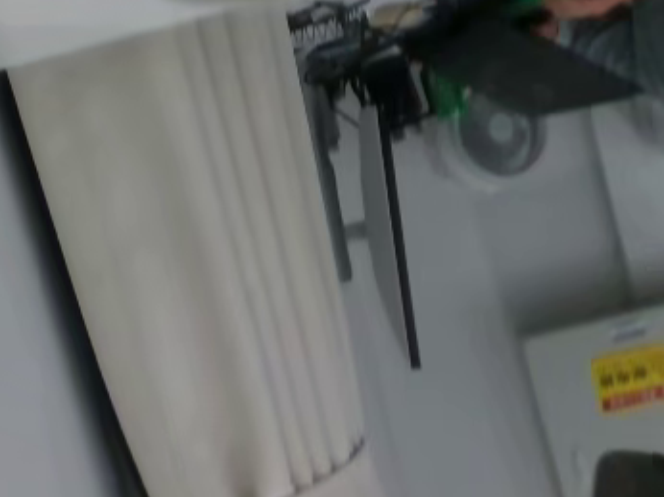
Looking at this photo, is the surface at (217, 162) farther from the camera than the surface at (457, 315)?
no
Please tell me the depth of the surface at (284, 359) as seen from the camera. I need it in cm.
78.2 cm or so.
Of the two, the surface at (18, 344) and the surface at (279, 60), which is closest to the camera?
the surface at (18, 344)
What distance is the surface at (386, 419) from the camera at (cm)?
Depth: 328.4 cm.
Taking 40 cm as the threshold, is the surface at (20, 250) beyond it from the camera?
yes
